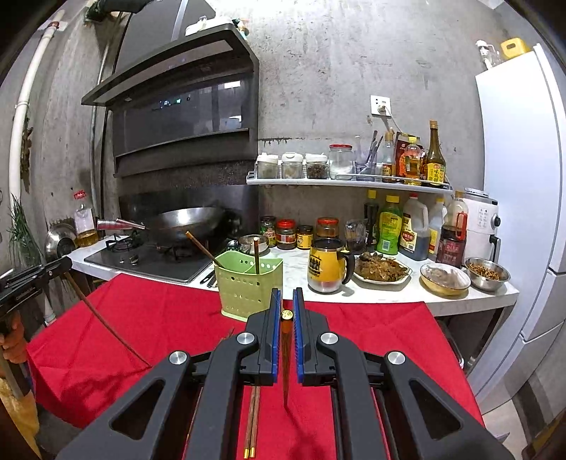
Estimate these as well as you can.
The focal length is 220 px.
camera to the spot at (x=137, y=85) distance pls
a. 2.498 m b. 4.864 m c. 1.283 m d. 0.659 m
d
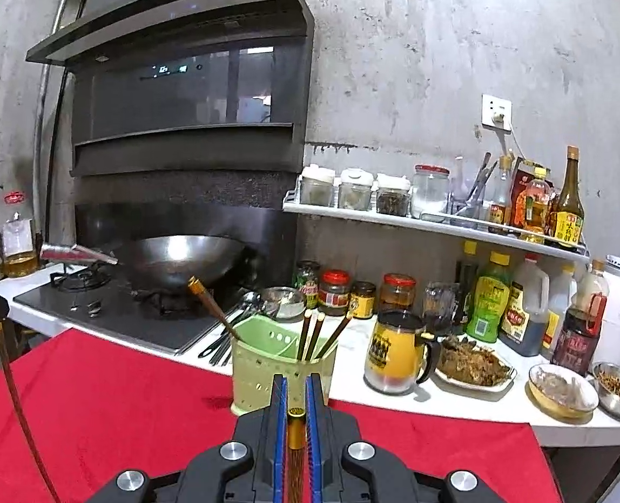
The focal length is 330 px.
camera to the spot at (x=211, y=338) distance pls
a. 1.855 m b. 1.130 m c. 0.419 m d. 0.688 m
d
